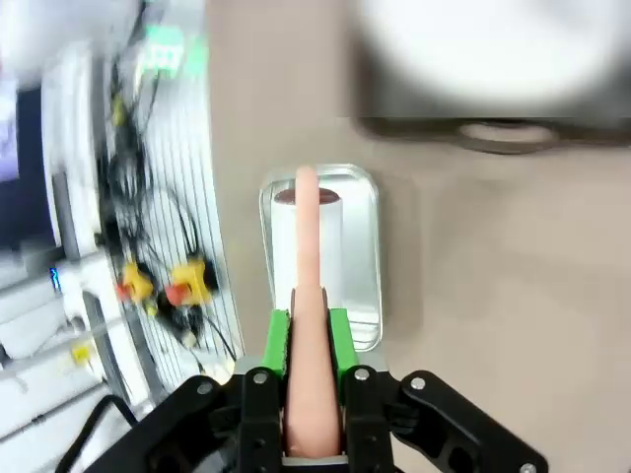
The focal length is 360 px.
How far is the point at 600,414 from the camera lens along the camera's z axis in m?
0.282

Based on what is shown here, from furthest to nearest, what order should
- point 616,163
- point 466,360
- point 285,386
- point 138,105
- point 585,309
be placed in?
1. point 138,105
2. point 466,360
3. point 585,309
4. point 616,163
5. point 285,386

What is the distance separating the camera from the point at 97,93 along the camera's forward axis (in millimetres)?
762

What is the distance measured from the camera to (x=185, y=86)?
25.21 inches

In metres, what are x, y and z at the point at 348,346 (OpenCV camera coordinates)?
(0.011, 0.036, 0.120)

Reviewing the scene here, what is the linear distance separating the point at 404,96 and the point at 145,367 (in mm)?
1027

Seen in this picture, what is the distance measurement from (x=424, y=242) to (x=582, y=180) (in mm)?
171

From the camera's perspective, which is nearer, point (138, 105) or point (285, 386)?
point (285, 386)

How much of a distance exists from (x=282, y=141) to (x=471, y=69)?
22.3cm

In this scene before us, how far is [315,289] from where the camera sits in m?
0.148

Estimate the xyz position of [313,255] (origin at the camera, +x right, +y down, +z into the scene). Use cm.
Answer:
(-0.2, 0.5, 15.3)

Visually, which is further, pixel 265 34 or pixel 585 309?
pixel 265 34

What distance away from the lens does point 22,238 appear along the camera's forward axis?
0.705m

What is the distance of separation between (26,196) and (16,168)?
0.083 meters

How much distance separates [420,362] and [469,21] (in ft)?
1.182

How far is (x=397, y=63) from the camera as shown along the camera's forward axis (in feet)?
0.969

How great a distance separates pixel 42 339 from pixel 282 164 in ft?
4.712

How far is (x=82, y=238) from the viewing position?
938 millimetres

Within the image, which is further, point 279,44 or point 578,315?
point 279,44

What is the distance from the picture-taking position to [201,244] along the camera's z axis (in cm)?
72.5

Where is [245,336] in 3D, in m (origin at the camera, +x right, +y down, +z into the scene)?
(-0.107, 0.139, 0.513)

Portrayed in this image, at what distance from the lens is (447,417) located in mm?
86

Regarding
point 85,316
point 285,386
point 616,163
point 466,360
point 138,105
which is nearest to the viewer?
point 285,386
